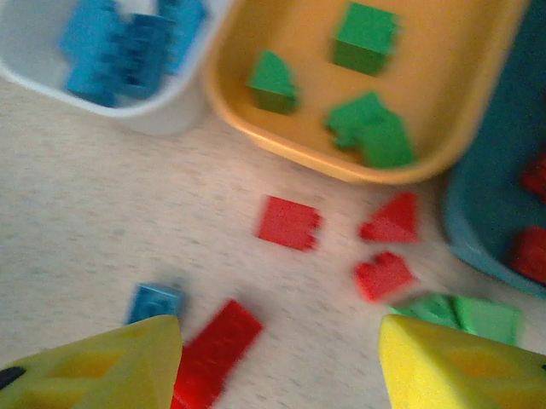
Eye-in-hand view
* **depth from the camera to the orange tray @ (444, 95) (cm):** 24.1
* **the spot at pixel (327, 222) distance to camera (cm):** 24.7
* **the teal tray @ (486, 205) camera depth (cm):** 23.3
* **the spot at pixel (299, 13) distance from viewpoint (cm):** 27.4
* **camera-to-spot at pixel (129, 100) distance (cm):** 27.6
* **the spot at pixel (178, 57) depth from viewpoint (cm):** 25.0
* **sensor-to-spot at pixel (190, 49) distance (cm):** 24.7
